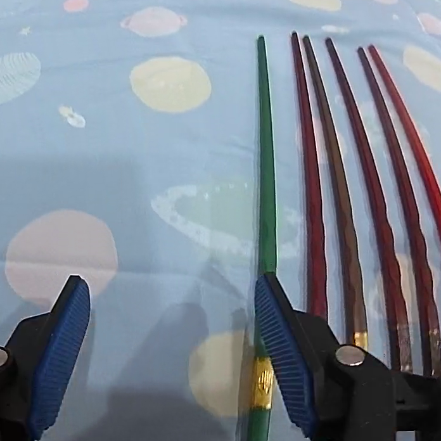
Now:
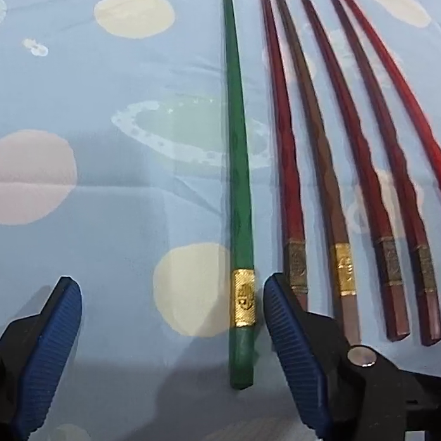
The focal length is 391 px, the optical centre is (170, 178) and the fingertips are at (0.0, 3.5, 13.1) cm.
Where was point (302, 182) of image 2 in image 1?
[328, 271]
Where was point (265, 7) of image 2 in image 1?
[299, 77]
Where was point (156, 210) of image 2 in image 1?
[192, 298]
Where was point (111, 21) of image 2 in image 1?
[147, 91]
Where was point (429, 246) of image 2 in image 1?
[439, 331]
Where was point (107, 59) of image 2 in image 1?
[145, 135]
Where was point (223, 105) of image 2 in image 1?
[256, 190]
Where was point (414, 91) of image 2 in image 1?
[437, 167]
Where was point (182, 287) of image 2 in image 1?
[214, 374]
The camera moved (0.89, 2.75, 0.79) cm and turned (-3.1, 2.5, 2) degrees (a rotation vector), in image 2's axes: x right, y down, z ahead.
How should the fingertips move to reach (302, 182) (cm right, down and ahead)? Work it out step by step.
Match in image 1: (328, 271)
Lens distortion: too large to triangulate
Depth by eye ~ 15.1 cm
Right of the camera ~ 5.3 cm
Down from the camera ~ 0.1 cm
From the fingertips = (right, down, depth) - fingertips = (5.3, 0.1, 15.1) - (0.0, 3.5, 13.1) = (5.3, -3.4, 2.0) cm
Is that point where the fingertips would close? no
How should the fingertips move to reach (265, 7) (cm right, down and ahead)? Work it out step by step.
Match in image 1: (299, 77)
Lens distortion: too large to triangulate
Depth by eye ~ 21.5 cm
Right of the camera ~ 5.8 cm
Down from the camera ~ -10.4 cm
From the fingertips = (right, down, depth) - fingertips = (5.8, -10.4, 21.5) - (0.0, 3.5, 13.1) = (5.8, -13.9, 8.4) cm
Is that point where the fingertips would close? no
